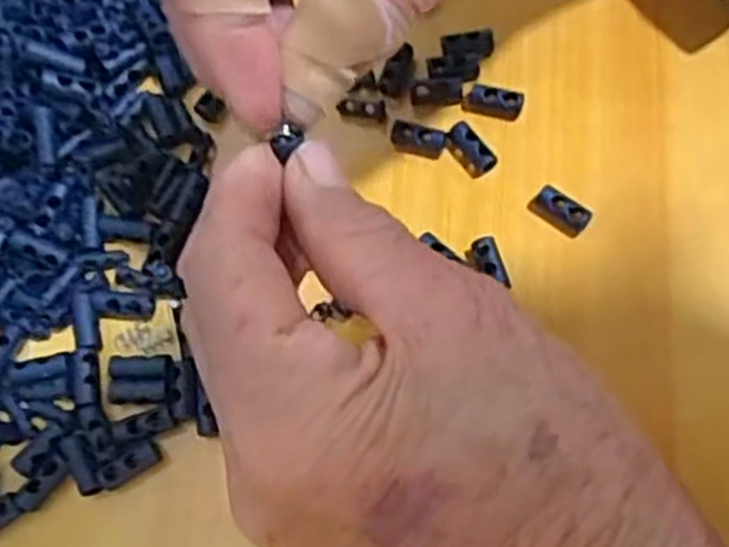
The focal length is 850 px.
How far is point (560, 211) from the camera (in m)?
0.273
